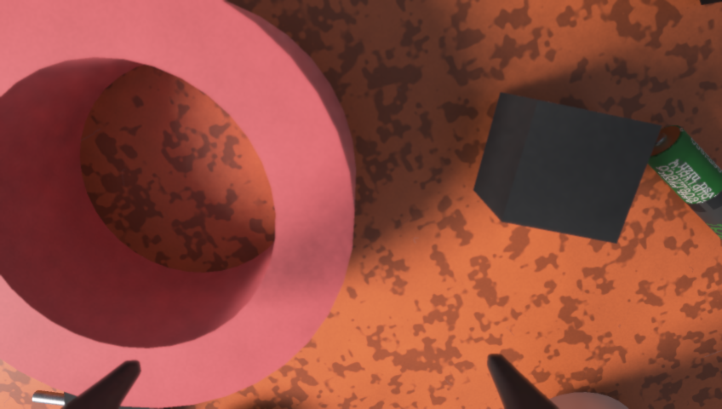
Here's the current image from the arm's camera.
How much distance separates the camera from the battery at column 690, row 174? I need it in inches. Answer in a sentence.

The battery at column 690, row 174 appears at a camera distance of 5.8 inches.

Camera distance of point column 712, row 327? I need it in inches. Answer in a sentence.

The z-distance from the camera to point column 712, row 327 is 7.1 inches.

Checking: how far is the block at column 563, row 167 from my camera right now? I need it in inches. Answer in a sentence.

The block at column 563, row 167 sits 5.0 inches from the camera.

